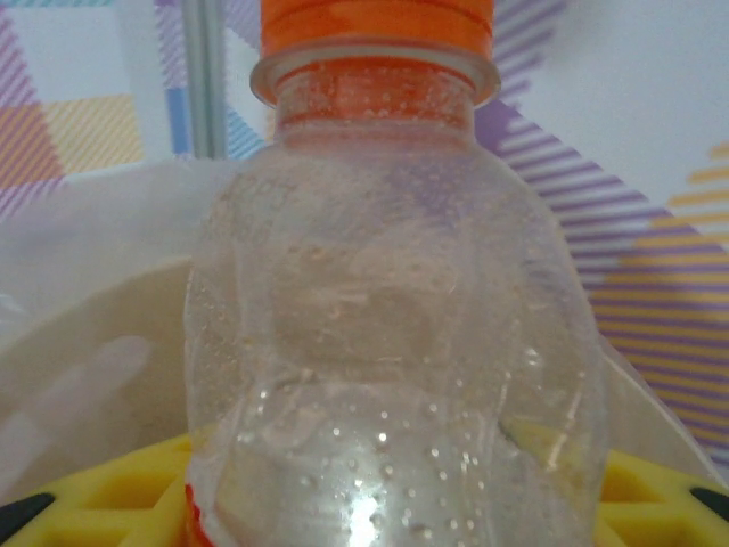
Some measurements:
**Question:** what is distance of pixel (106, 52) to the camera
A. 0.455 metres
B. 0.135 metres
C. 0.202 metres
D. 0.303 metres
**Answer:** A

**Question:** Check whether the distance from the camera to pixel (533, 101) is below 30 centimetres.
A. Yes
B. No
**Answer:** A

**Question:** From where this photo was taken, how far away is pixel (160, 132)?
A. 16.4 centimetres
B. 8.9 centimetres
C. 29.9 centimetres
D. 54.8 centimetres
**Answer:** D

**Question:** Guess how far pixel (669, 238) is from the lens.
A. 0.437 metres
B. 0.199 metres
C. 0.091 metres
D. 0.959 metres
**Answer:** B

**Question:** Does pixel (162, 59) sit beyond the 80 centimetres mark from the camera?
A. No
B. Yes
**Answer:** A

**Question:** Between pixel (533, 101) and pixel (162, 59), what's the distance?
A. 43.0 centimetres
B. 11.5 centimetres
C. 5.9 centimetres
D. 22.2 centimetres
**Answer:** A

